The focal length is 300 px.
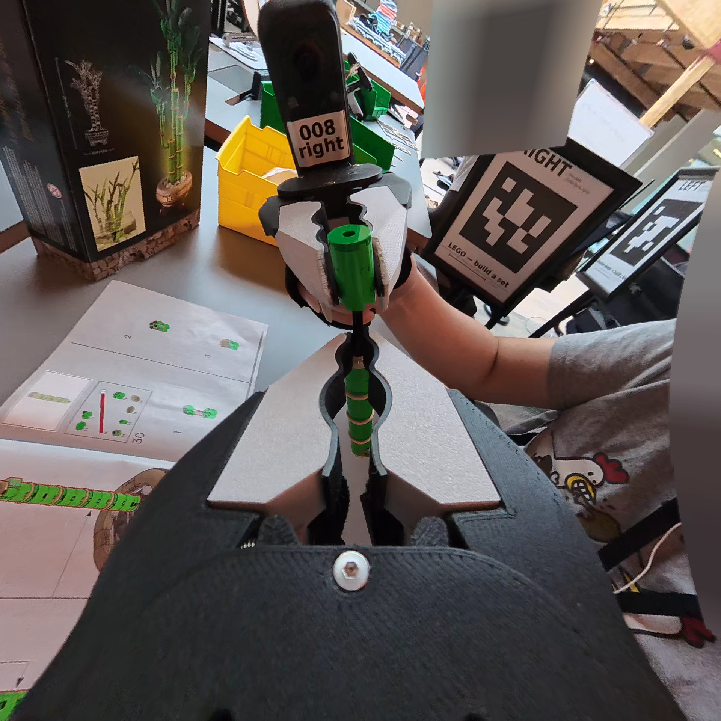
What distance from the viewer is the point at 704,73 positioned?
4.095m

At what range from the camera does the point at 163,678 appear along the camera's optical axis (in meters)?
0.040

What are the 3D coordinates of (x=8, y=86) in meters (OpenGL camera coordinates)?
(-0.247, 0.192, -0.213)

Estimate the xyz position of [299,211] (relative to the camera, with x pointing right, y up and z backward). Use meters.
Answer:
(-0.035, 0.085, -0.172)

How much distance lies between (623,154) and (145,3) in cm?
415.2

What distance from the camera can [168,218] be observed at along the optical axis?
0.385 m

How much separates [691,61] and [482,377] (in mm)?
7403

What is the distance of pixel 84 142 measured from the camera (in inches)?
9.81

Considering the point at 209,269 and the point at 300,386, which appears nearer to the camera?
the point at 300,386

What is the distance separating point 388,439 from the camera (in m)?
0.079

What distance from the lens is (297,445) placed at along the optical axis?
78 mm

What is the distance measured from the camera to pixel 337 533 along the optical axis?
0.285 meters

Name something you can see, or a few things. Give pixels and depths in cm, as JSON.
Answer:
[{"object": "plain green cylinder", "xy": [353, 269], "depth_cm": 11.1}, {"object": "open instruction booklet", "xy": [156, 370], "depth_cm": 30.2}, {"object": "set box", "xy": [109, 136], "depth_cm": 26.6}, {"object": "grey table", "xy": [218, 273], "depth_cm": 41.9}, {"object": "yellow bin", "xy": [249, 187], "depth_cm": 43.0}]

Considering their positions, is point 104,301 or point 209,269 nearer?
point 104,301

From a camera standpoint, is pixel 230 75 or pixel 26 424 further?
pixel 230 75

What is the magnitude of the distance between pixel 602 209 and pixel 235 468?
688mm

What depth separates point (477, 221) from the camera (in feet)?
2.057

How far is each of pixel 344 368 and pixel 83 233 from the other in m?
0.331
